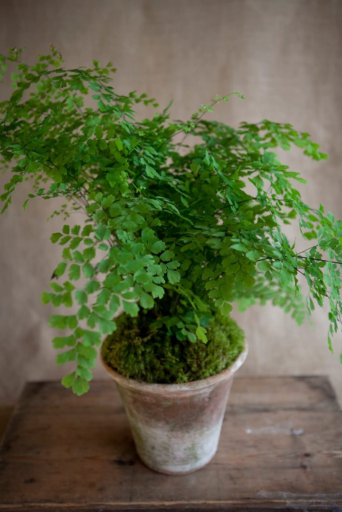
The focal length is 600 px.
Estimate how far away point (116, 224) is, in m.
0.465
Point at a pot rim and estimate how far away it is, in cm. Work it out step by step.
Pixel: (175, 386)
Endpoints: (110, 376), (239, 367)
Size in the image = sqrt((239 - 110)^2 + (376 - 367)^2) = 129 px
Physical size ≈ 12.5 cm
Distance from the camera = focal length * physical size / size in the image = 600 * 12.5 / 129 = 58.1 cm
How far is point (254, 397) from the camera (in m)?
0.764
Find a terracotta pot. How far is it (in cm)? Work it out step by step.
Pixel: (176, 418)
Endpoints: (131, 432), (226, 402)
Size in the image = sqrt((226 - 131)^2 + (432 - 402)^2) = 100 px
Physical size ≈ 10.1 cm
Distance from the camera = focal length * physical size / size in the image = 600 * 10.1 / 100 = 60.6 cm
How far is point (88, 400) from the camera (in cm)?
77.2
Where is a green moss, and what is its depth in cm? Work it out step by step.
Pixel: (169, 351)
Endpoints: (102, 352), (241, 350)
Size in the image = sqrt((241 - 102)^2 + (352 - 350)^2) = 139 px
Physical size ≈ 14.2 cm
Distance from the camera = focal length * physical size / size in the image = 600 * 14.2 / 139 = 61.3 cm
